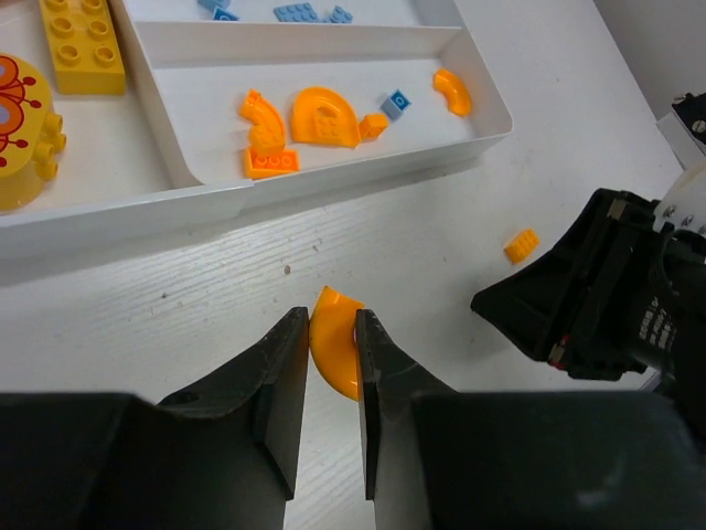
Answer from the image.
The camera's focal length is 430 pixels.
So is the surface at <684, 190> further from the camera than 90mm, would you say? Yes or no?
Yes
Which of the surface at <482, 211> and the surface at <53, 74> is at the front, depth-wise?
Pretty sure it's the surface at <53, 74>.
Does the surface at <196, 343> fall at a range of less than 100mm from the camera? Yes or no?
No
